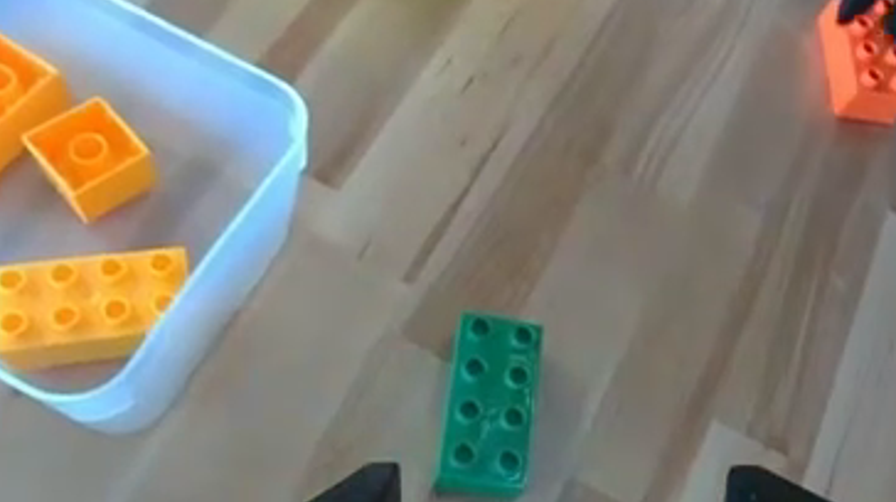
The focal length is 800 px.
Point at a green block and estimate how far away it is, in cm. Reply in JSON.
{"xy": [496, 348], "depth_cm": 29.4}
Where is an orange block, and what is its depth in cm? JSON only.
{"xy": [92, 153], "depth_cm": 29.4}
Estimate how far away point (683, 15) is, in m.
0.396
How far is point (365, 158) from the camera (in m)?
0.334
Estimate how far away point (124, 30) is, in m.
0.271
